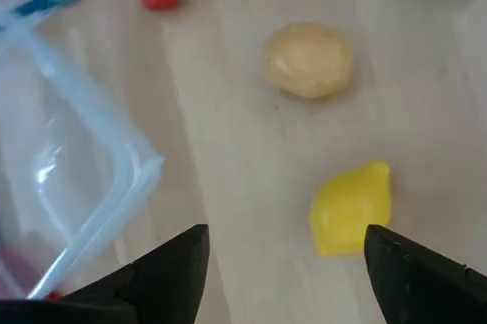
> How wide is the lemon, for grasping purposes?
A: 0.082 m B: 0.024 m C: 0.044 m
C
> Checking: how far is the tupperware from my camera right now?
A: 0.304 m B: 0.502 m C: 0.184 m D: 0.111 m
A
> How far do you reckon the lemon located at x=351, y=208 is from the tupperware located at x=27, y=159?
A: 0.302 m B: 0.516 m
A
